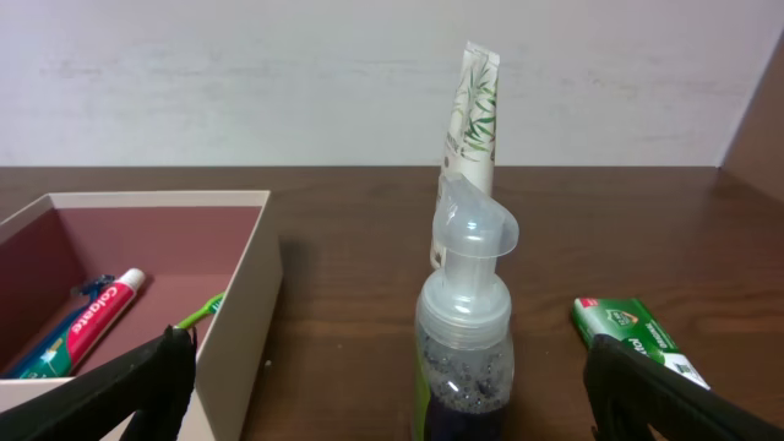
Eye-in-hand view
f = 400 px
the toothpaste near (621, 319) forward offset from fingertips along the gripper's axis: 17 cm.
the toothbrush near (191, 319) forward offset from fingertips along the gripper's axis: 19 cm.
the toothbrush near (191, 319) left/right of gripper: Left.
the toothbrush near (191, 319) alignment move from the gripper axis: 16 cm to the left; 14 cm down.
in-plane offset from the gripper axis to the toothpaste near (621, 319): 18 cm to the right; 12 cm down.
